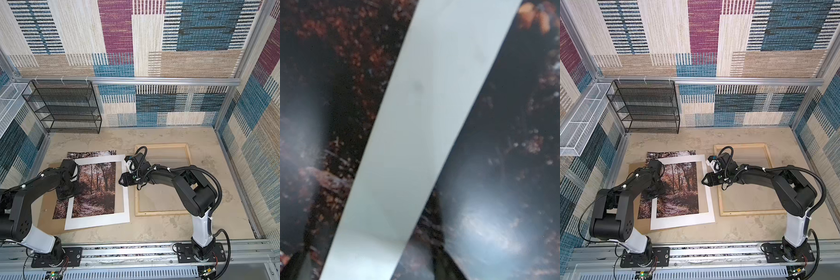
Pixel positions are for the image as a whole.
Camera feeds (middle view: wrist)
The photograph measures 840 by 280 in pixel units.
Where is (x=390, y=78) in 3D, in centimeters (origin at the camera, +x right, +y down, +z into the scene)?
(-0.9, -1.7, 7.2)

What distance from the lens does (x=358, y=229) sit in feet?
0.300

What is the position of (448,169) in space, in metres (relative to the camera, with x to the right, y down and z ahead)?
(0.008, 0.008, 0.085)

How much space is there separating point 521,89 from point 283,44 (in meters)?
0.067

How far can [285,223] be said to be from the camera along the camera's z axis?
88 millimetres

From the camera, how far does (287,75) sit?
6.9 centimetres

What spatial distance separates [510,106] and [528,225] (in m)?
0.040

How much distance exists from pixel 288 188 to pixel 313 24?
2.02 inches

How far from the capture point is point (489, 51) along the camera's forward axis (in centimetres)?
7.2

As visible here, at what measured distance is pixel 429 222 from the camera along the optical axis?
0.302 feet

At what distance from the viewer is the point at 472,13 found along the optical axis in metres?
0.068

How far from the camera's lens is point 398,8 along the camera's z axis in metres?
0.065

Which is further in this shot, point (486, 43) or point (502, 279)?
point (502, 279)

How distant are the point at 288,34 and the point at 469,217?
0.078 m

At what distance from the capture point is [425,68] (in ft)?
0.236

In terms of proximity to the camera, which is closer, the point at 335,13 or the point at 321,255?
the point at 335,13

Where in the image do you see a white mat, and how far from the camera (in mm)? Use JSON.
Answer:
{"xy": [434, 76], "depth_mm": 73}

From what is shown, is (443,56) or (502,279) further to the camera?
(502,279)
